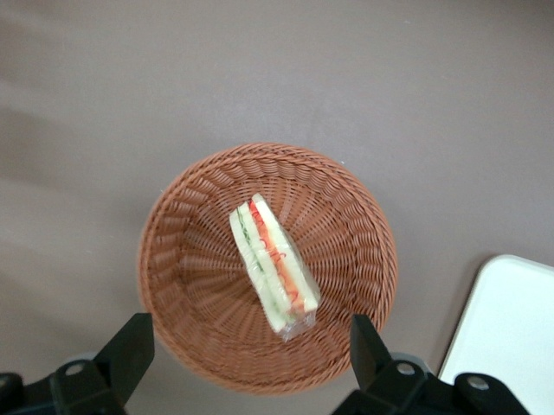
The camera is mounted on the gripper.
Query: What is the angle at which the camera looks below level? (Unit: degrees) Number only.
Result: 84
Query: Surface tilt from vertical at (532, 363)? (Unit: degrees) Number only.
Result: 90
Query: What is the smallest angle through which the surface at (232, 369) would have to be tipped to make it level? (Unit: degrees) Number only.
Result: 53
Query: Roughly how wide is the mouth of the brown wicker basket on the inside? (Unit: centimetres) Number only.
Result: 27
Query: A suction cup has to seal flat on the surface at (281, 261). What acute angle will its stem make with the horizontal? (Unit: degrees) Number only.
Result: 50
